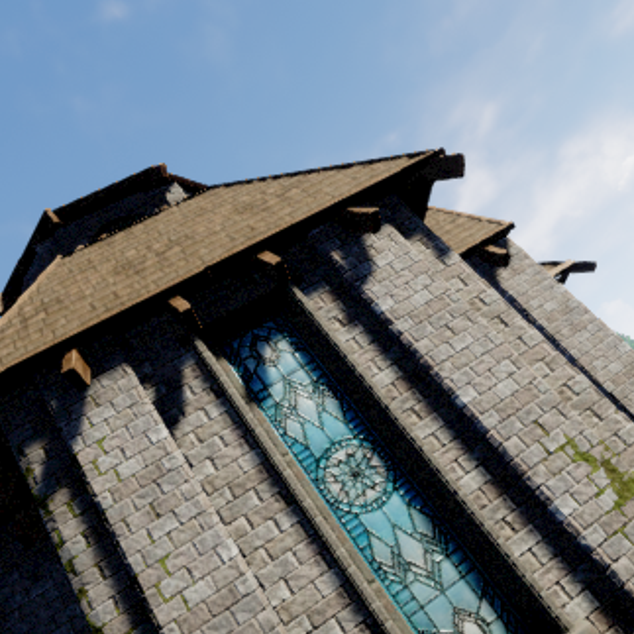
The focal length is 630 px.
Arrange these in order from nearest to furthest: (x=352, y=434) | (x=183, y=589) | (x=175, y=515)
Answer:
(x=183, y=589)
(x=175, y=515)
(x=352, y=434)

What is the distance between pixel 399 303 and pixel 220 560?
3629 mm

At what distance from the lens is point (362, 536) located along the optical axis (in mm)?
6528

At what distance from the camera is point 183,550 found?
603 cm

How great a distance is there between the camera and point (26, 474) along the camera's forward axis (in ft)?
21.9

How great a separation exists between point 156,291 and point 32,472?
2432mm

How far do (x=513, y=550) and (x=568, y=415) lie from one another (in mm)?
1606

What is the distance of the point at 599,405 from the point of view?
7.22 metres

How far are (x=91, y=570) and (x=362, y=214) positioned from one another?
512cm

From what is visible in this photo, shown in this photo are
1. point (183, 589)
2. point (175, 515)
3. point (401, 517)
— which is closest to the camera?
point (183, 589)

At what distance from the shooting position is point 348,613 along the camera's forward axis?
5947 mm

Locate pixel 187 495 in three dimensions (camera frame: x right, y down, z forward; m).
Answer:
(-1.35, 1.85, 6.34)

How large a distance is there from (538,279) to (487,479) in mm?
5988

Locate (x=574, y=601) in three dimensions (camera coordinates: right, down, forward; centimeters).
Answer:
(246, 275, 606)

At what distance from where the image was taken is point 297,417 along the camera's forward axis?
23.9ft

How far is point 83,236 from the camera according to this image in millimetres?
13466

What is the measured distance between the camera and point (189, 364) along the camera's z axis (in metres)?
7.45

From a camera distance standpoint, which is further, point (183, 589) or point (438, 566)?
point (438, 566)

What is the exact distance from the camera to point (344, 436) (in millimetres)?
7158

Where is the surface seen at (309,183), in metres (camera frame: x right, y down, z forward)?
(-0.15, -1.98, 9.50)

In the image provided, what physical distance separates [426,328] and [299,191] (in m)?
3.12

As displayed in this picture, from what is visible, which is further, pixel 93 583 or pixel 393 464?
pixel 393 464

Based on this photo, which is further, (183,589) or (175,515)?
(175,515)
